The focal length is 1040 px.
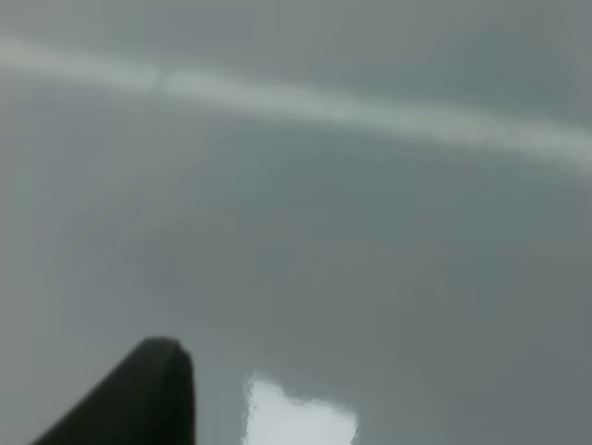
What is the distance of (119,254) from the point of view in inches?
10.32

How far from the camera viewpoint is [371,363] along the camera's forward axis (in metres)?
0.26

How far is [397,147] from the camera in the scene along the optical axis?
251 millimetres

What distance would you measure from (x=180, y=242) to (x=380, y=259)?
4.9 centimetres

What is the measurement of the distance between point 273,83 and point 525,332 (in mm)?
86

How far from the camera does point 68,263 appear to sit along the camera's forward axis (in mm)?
264

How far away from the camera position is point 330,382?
0.856 ft

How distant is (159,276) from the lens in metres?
0.26

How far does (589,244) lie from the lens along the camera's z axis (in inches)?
9.82

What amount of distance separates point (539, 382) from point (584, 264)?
0.03 metres

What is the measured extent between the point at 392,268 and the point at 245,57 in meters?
0.06

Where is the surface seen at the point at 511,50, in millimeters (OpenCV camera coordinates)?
(52, -41, 246)

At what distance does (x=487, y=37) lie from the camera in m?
0.25

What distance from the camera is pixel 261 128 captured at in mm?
254

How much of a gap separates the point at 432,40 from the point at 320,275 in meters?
0.06

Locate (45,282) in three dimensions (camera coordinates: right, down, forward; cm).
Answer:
(-6.1, 1.4, 26.5)

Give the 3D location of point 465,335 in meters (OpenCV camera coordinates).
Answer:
(0.041, 0.028, 0.255)

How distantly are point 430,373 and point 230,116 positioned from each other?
80mm
